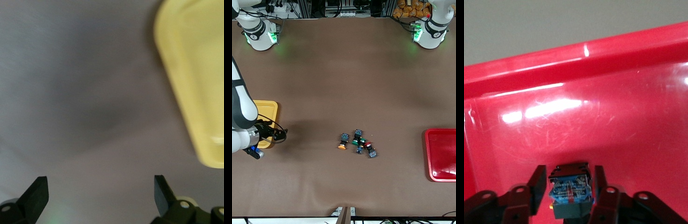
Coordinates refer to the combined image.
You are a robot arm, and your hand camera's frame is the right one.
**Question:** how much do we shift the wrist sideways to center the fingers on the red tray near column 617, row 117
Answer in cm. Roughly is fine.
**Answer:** Estimate: 4 cm to the right.

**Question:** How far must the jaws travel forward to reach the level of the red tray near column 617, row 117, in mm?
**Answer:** I'd say 7 mm.

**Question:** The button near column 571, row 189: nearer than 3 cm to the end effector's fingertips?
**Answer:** yes

